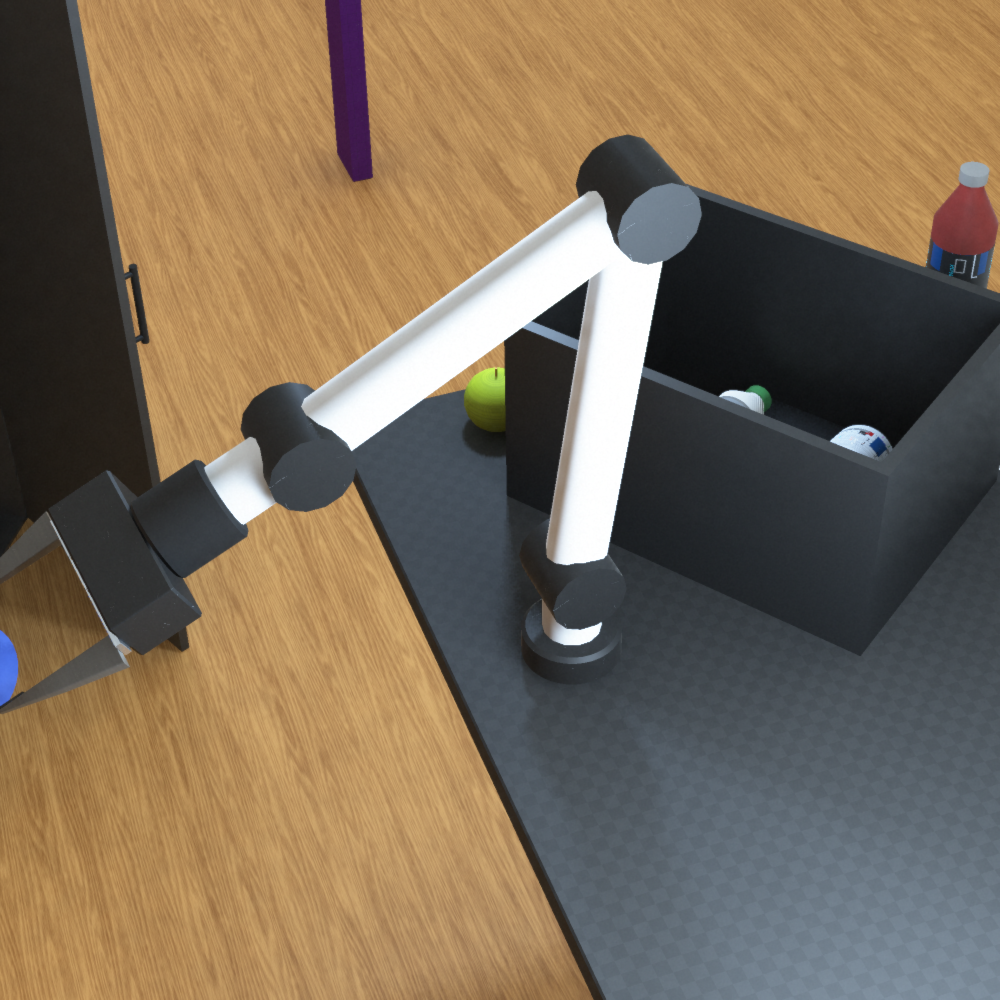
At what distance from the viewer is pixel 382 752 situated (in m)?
2.721

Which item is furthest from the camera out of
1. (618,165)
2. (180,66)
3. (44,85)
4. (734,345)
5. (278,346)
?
(180,66)

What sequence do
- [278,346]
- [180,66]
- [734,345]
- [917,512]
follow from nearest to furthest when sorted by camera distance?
1. [917,512]
2. [734,345]
3. [278,346]
4. [180,66]

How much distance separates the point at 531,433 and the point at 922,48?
105.14 inches

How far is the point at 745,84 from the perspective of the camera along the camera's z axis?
4.114 m

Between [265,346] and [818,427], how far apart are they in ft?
5.296

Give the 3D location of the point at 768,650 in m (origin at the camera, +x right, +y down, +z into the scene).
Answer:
(0.250, 0.140, 1.790)

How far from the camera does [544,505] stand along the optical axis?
76.04 inches

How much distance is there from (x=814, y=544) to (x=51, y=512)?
26.52 inches

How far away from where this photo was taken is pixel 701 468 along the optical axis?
5.797ft

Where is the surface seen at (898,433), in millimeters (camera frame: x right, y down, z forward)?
(412, -69, 1988)

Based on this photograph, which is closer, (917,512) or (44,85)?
(917,512)

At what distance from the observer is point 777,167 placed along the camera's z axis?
386.4 cm

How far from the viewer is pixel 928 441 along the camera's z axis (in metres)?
1.698

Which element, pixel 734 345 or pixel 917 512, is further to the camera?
pixel 734 345

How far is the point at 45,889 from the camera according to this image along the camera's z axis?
2.551 m

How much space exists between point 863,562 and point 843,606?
2.49 inches

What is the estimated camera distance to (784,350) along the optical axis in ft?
6.617

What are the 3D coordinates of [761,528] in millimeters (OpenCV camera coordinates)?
(240, 26, 1765)

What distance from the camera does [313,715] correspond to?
2.776 metres

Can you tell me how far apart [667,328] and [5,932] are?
1184mm

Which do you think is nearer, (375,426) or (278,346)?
(375,426)

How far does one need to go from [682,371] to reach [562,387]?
1.053 ft
